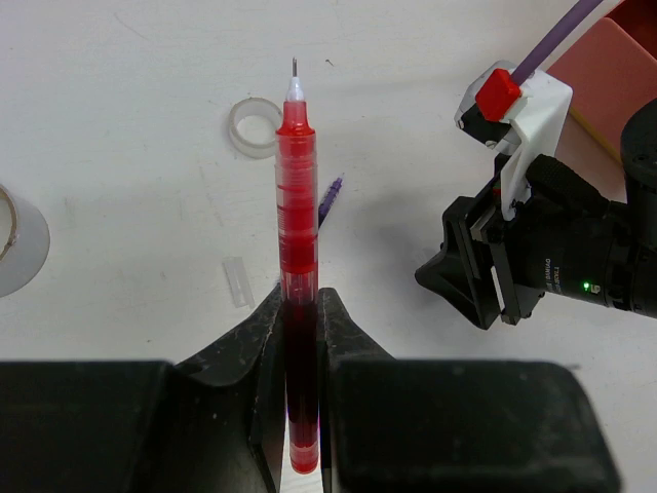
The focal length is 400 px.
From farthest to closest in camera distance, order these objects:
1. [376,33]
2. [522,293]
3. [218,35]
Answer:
[376,33]
[218,35]
[522,293]

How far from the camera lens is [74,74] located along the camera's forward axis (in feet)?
1.148

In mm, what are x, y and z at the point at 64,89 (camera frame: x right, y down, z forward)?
(-222, -139, 345)

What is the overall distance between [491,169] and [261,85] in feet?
0.791

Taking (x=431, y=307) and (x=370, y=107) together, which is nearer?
(x=431, y=307)

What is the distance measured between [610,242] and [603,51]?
18.3 cm

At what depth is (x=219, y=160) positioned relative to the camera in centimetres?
35.5

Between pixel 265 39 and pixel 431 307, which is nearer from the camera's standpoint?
pixel 431 307

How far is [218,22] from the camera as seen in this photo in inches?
15.31

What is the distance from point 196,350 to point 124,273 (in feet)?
0.275

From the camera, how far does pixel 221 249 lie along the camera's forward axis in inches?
13.25

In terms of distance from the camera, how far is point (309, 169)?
9.2 cm

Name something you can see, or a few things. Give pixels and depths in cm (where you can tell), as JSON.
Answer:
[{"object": "larger tape roll", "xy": [15, 240], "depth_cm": 26.9}, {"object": "red pen", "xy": [297, 236], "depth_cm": 9.8}, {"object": "small clear tape roll", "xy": [254, 125]}]

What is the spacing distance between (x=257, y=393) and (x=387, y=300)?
28.7 centimetres

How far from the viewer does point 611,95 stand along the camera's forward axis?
31.3 cm

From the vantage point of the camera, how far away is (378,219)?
36.9 centimetres

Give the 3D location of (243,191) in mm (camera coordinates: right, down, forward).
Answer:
(-67, -51, 352)

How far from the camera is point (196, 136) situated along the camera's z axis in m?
0.357
